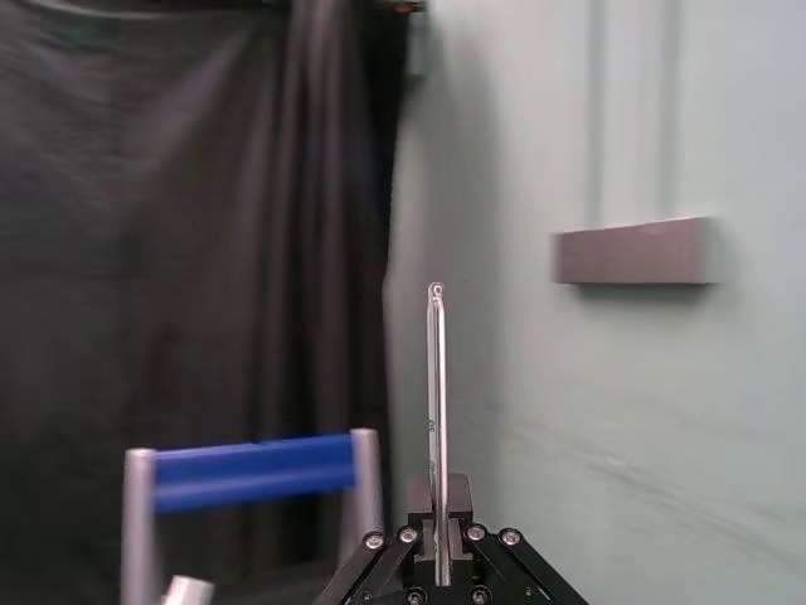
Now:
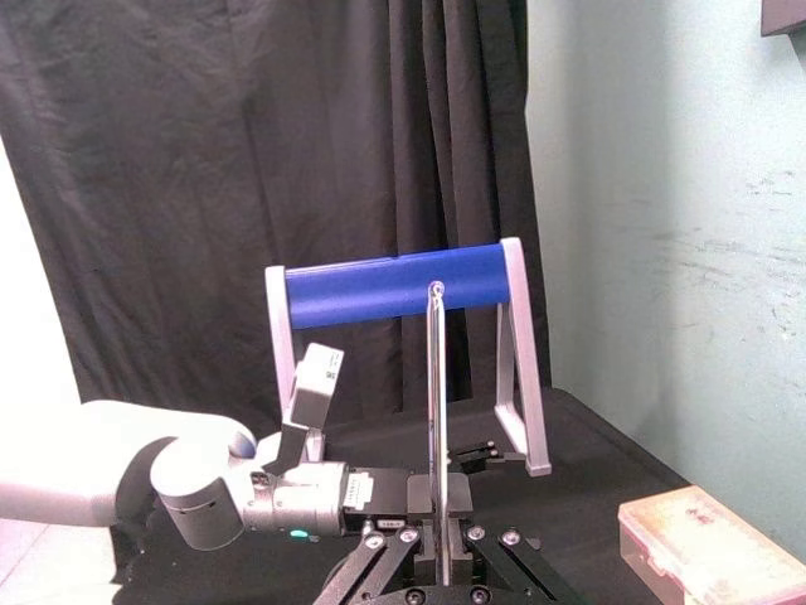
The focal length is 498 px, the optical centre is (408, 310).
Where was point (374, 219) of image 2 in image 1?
[241, 363]
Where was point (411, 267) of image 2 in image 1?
[275, 454]
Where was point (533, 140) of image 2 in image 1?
[394, 298]
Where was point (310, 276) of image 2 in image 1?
[178, 460]
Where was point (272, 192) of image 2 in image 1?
[138, 324]
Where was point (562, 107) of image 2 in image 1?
[419, 279]
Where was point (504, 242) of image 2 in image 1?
[355, 433]
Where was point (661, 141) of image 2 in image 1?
[492, 330]
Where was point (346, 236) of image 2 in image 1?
[211, 375]
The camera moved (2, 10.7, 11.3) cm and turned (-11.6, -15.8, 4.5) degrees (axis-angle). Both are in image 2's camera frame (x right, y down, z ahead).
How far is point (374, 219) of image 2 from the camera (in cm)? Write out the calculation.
Same point in image 1: (241, 363)
Lens distortion: small
With the camera's turn undone = (241, 363) rotated by (11.6, 15.8, -4.5) degrees = (385, 268)
Shift in y = 268 - 219 = 49 px
Pixels from centre = 268 - 310 = -42 px
Depth = (focal length · move down - pixels from centre · move ahead) / shift = (498 · 10.7 - (-42) · 11.3) / 49 = (5328.6 - (-474.6)) / 49 = 5803.2 / 49 = 118.4 cm
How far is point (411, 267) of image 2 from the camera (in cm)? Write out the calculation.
Same point in image 1: (275, 454)
Lens distortion: small
With the camera's turn undone = (275, 454) rotated by (11.6, 15.8, -4.5) degrees = (425, 350)
Shift in y = 350 - 267 = 83 px
Pixels from centre = 350 - 310 = 40 px
Depth = (focal length · move down - pixels from centre · move ahead) / shift = (498 · 10.7 - 40 · 11.3) / 83 = (5328.6 - 452) / 83 = 4876.6 / 83 = 58.8 cm
